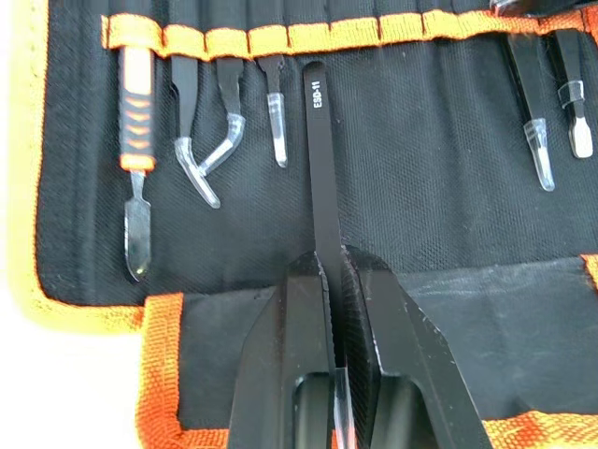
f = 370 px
<question>Camera distance of the orange-handled spatula at (137, 121)? (in mm) Use a full sentence.</question>
<answer>Looking through the camera, the orange-handled spatula at (137, 121) is about 118 mm away.</answer>
<question>How far does the straight black tweezer at (320, 159) lie from the point of view of this shot? (in mm) Use a full sentence.</question>
<answer>The camera sees the straight black tweezer at (320, 159) at a depth of 120 mm.</answer>
<question>How much distance separates the camera from the point at (408, 252)? (in mm) Use a full sentence.</question>
<answer>The camera depth at the point at (408, 252) is 122 mm.</answer>
<question>What distance is the point at (47, 281) from the camera at? (in mm) Use a full sentence.</question>
<answer>The depth of the point at (47, 281) is 112 mm.</answer>
<question>how far between the orange-handled spatula at (137, 121) and the point at (207, 100)
(in mm) Use a full sentence.</question>
<answer>The direct distance between the orange-handled spatula at (137, 121) and the point at (207, 100) works out to 25 mm.</answer>
